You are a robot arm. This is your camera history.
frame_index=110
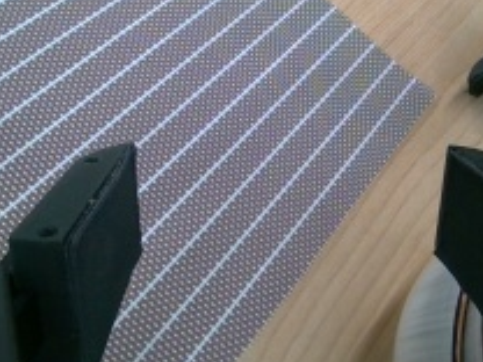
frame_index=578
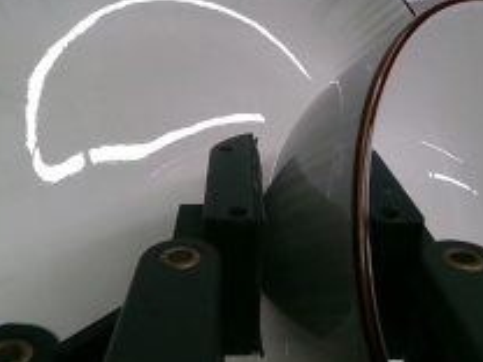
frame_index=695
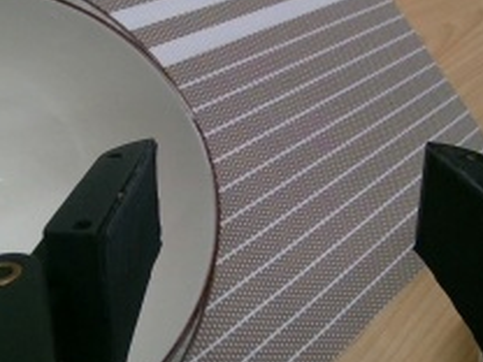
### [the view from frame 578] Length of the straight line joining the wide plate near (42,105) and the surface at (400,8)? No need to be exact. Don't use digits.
twelve centimetres

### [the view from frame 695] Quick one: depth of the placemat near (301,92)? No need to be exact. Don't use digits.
twenty-seven centimetres

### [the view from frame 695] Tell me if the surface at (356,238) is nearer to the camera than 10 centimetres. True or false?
false

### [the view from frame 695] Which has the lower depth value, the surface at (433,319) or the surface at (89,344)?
the surface at (89,344)

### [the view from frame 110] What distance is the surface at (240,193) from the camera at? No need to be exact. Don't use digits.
nineteen centimetres

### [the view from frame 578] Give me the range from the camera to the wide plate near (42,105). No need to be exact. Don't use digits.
thirteen centimetres

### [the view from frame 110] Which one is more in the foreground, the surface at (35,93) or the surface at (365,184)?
the surface at (35,93)

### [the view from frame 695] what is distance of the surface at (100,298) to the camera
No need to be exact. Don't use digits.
seven centimetres

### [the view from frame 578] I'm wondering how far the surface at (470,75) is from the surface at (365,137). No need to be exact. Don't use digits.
nine centimetres

